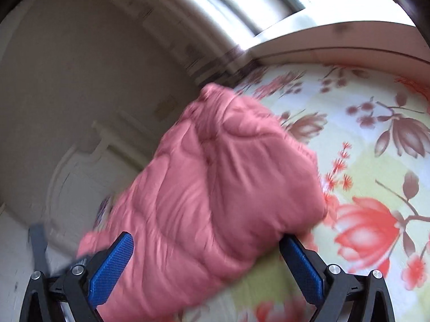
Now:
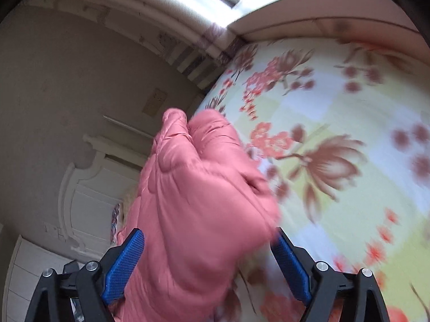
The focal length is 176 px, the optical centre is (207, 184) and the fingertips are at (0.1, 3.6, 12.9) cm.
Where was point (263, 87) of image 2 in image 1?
[266, 94]
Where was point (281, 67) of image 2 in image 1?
[281, 81]
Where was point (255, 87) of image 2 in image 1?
[261, 94]
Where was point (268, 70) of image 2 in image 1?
[272, 84]
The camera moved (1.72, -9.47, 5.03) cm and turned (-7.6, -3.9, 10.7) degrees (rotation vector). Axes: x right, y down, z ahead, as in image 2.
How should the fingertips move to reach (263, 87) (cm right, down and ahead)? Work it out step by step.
In image 1: (266, 94)
Lens distortion: too large to triangulate
Depth by eye ≈ 20.4 cm
Right of the camera ≈ 7.6 cm
Down from the camera ≈ -13.1 cm
From the fingertips = (right, down, depth) − fingertips = (7.6, -13.1, 20.4) − (0.1, 3.6, 12.9) = (7.5, -16.7, 7.5) cm
If I closed now, would that point be between the fingertips? no
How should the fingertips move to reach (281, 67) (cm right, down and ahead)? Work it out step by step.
In image 1: (281, 81)
Lens distortion: too large to triangulate
Depth by eye ≈ 18.2 cm
Right of the camera ≈ 10.0 cm
Down from the camera ≈ -15.8 cm
From the fingertips = (right, down, depth) − fingertips = (10.0, -15.8, 18.2) − (0.1, 3.6, 12.9) = (9.9, -19.4, 5.3) cm
If I closed now, would that point be between the fingertips? no
